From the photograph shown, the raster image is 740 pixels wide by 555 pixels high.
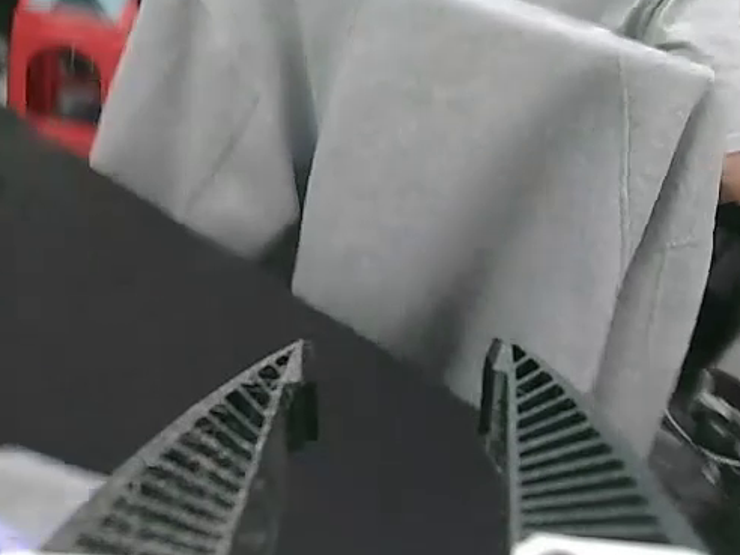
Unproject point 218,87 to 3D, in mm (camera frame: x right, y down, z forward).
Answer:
(-118, -148, 524)

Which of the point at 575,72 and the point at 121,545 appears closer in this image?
the point at 121,545

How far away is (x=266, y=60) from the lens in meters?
0.506

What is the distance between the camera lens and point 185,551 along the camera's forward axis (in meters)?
0.084

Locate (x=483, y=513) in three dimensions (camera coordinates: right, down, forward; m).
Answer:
(0.067, 0.139, 0.413)

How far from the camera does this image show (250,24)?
49.6 cm

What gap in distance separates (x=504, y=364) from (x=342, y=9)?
41.2cm

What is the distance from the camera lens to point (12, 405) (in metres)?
0.385

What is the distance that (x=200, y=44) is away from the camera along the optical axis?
51.5cm

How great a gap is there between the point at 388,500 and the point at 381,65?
0.940 feet

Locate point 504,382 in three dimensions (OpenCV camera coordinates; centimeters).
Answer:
(2.2, 1.8, 11.5)

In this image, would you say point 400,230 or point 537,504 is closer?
point 537,504

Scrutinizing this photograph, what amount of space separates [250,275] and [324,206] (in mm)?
78

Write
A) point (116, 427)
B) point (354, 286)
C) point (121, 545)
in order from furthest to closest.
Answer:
1. point (354, 286)
2. point (116, 427)
3. point (121, 545)

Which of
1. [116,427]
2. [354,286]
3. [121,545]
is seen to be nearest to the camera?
[121,545]

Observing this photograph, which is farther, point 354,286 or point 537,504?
point 354,286

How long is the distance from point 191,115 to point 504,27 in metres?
0.254

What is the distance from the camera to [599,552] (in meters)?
0.078

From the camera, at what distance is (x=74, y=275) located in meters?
0.464

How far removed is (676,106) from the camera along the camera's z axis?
0.433m

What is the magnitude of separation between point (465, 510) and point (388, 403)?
0.082m

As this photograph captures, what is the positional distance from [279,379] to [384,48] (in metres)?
0.391

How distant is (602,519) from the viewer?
3.42 inches
